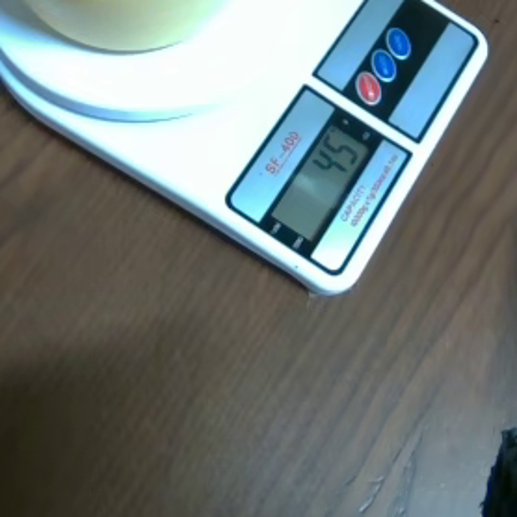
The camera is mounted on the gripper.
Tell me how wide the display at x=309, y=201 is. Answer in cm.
2 centimetres

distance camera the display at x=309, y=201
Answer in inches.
10 inches

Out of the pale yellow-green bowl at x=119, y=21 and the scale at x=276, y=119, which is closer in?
The pale yellow-green bowl

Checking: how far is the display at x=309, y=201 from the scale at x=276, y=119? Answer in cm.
4 centimetres

